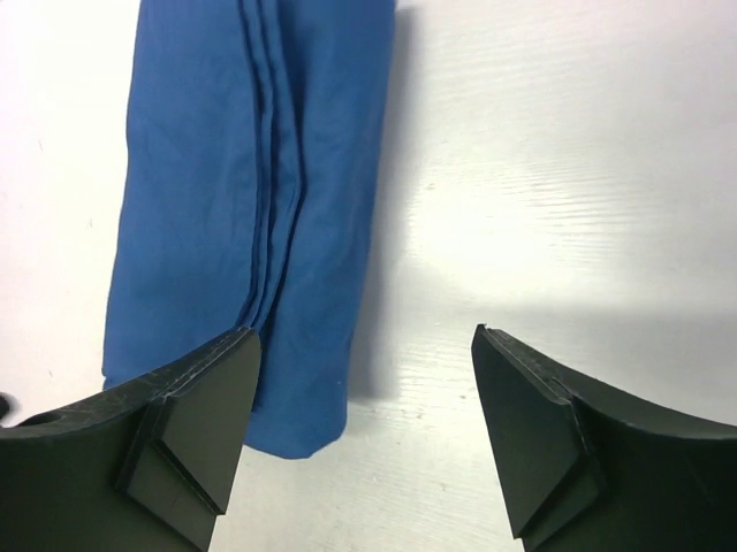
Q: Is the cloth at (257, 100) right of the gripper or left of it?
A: Left
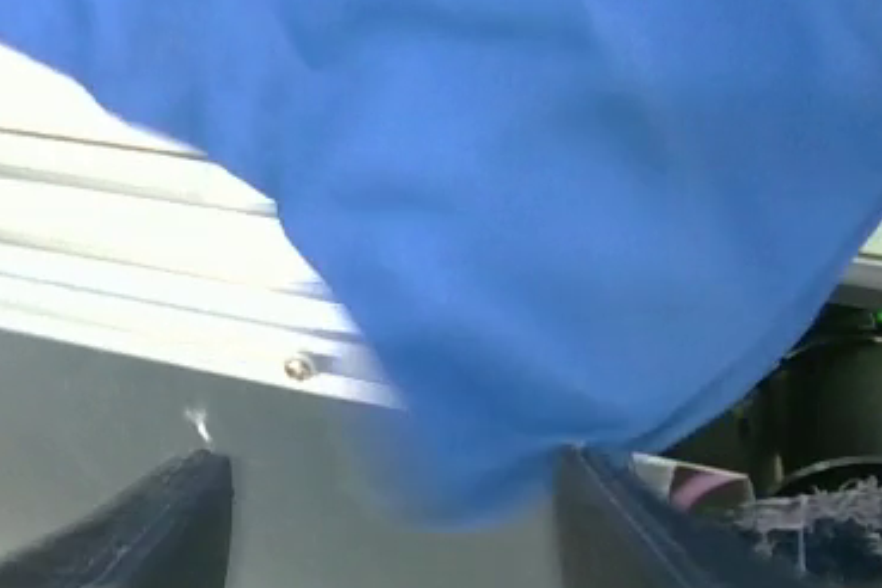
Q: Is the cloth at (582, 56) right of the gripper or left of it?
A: Right
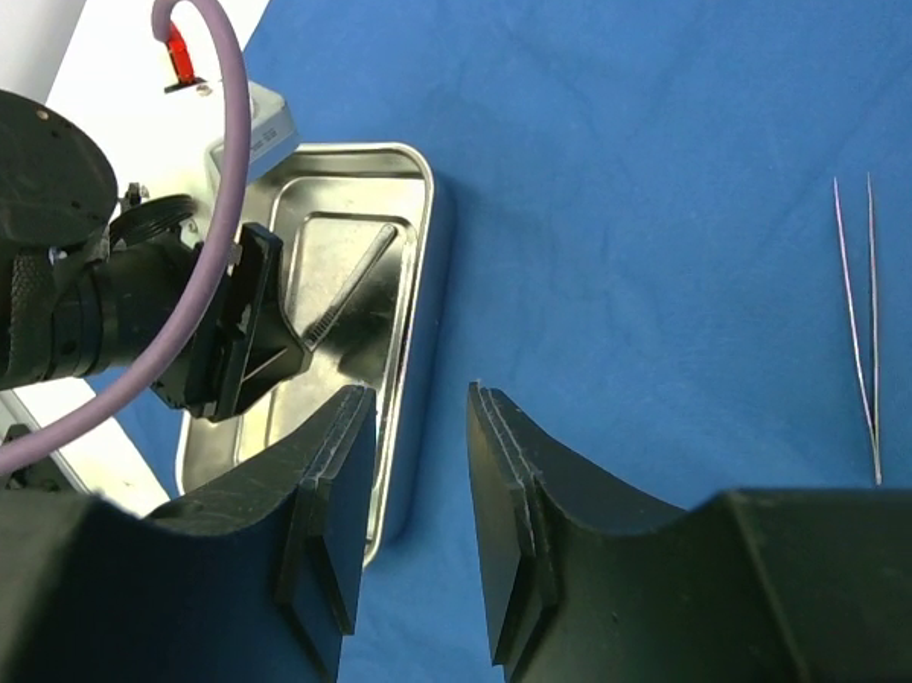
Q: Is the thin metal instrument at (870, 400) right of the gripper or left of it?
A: Right
